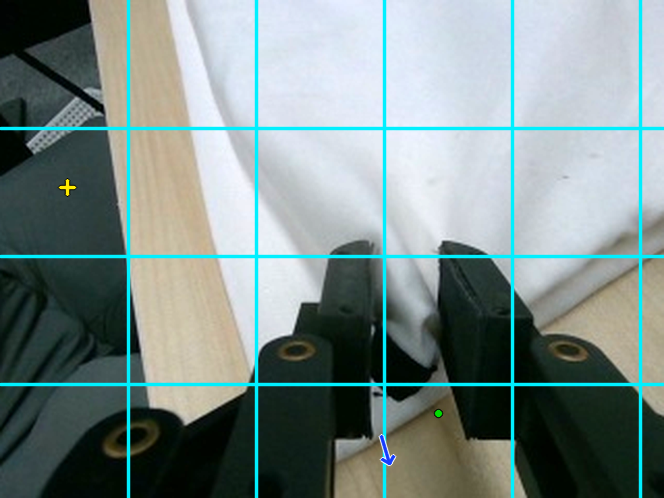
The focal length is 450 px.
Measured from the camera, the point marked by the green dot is 5.8 inches away.
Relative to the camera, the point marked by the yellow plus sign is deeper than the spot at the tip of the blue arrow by 9.2 inches.
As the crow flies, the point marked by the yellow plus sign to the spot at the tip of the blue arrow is 13.8 inches.
